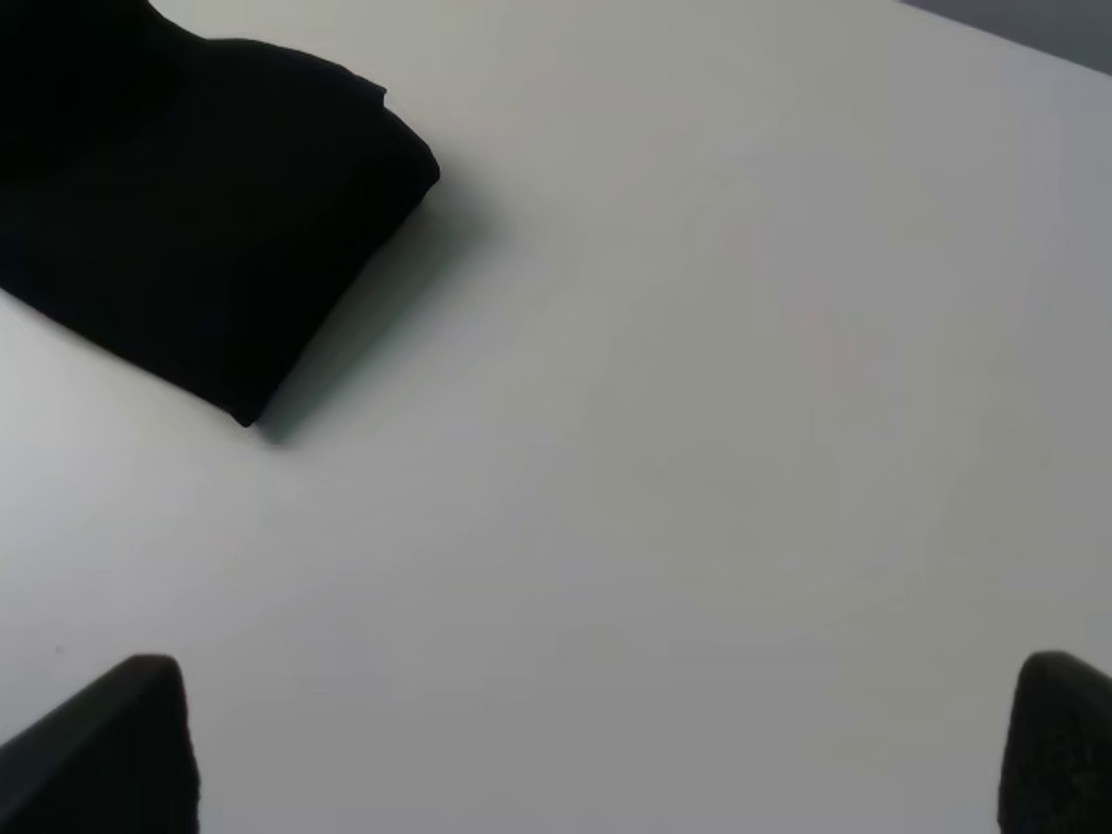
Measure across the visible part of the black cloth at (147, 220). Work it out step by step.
Real size ≈ 15.5 cm
Edges: (85, 335), (245, 42)
Size in the image = √((245 - 85)² + (335 - 42)²) = 334 px
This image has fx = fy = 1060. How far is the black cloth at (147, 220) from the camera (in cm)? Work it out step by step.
Distance = focal length · real size / size in the image = 1060 · 15.5 / 334 = 49.2 cm
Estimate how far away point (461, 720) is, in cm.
39.4
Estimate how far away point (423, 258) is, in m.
0.481
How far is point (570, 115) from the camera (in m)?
0.519
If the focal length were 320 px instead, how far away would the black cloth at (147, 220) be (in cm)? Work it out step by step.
Distance = focal length · real size / size in the image = 320 · 15.5 / 334 = 14.9 cm
